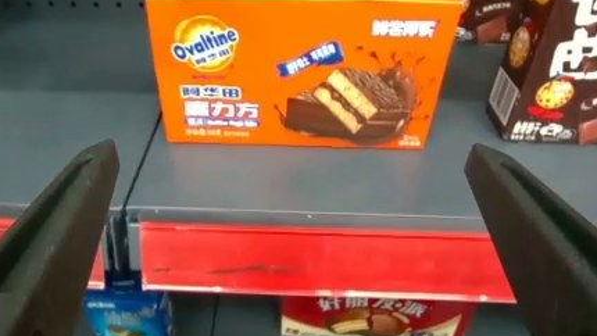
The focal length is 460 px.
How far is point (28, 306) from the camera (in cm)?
7.2
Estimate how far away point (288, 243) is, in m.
0.249
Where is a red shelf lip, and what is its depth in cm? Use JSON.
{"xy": [202, 258], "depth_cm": 25.1}
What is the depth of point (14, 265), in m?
0.080
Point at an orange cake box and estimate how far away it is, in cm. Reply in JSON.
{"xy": [300, 61], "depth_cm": 25.7}
